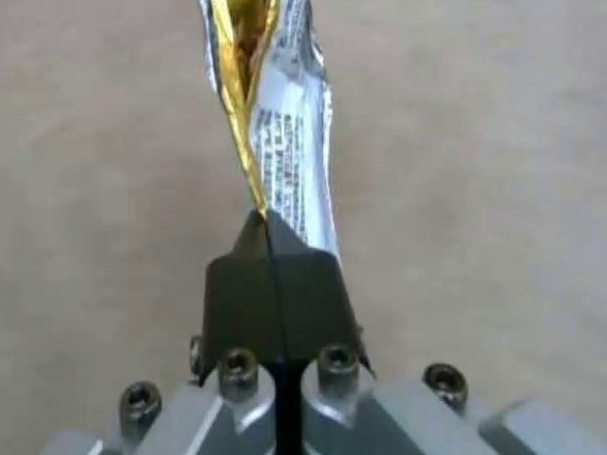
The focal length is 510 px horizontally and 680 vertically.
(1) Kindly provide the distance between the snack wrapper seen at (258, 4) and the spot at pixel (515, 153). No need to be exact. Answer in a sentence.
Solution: The real-world distance between the snack wrapper seen at (258, 4) and the spot at pixel (515, 153) is approximately 0.30 metres.
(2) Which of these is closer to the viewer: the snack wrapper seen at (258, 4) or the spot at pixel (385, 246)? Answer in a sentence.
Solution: Of the snack wrapper seen at (258, 4) and the spot at pixel (385, 246), nearest the camera position is the snack wrapper seen at (258, 4).
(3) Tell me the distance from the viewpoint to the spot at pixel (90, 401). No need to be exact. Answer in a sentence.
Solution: From the viewpoint of this photo, the spot at pixel (90, 401) is 0.24 metres away.
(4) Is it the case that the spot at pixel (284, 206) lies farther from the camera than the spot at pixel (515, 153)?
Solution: No
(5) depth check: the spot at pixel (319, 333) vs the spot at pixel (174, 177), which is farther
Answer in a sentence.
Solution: As for the spot at pixel (319, 333) and the spot at pixel (174, 177), the farther away is the spot at pixel (174, 177).
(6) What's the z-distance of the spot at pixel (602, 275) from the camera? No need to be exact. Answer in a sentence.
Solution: The image puts the spot at pixel (602, 275) at a depth of 0.38 metres.
